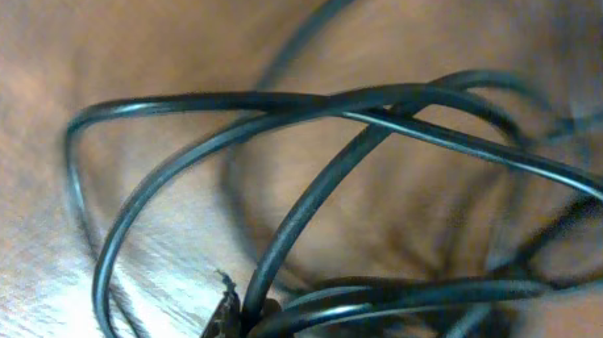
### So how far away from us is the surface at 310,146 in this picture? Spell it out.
twelve centimetres

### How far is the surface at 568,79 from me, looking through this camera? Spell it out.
thirteen centimetres

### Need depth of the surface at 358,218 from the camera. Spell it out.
thirteen centimetres

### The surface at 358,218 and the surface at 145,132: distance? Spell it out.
seven centimetres

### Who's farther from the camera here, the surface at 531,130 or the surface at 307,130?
the surface at 531,130

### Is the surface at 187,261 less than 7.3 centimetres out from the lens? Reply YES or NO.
NO

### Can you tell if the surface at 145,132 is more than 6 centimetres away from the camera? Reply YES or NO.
YES

